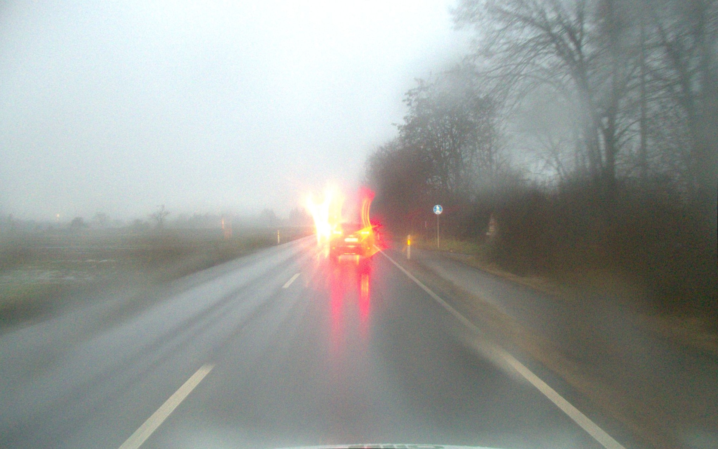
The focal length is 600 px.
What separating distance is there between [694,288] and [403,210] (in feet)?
100

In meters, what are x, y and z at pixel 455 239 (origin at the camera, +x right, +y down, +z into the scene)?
(6.64, 1.30, 44.38)

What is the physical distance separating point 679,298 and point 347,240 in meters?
13.4

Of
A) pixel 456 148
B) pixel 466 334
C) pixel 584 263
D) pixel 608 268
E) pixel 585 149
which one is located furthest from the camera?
pixel 456 148

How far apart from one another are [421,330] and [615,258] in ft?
25.7

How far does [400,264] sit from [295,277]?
6555 millimetres

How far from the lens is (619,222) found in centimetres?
1459

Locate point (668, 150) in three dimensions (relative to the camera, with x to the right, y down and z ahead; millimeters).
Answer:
(6513, -1445, 12949)

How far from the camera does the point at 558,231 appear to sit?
20.0 metres

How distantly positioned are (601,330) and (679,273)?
3.15 meters

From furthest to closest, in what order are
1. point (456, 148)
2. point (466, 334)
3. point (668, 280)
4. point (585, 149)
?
point (456, 148)
point (585, 149)
point (668, 280)
point (466, 334)

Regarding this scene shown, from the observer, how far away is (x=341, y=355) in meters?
7.12

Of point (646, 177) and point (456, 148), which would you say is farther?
point (456, 148)

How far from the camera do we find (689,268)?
36.6 ft

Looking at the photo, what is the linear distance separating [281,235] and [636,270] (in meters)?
39.5

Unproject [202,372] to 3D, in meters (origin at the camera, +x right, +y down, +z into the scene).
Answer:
(-1.66, 1.47, 6.15)

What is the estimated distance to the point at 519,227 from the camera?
25622 mm

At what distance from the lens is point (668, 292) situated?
39.6 feet

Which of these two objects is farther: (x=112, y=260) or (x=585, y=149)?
(x=112, y=260)

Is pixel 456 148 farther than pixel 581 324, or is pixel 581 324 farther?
pixel 456 148

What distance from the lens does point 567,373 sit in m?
6.69

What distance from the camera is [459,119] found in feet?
146

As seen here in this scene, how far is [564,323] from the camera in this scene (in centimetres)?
1095
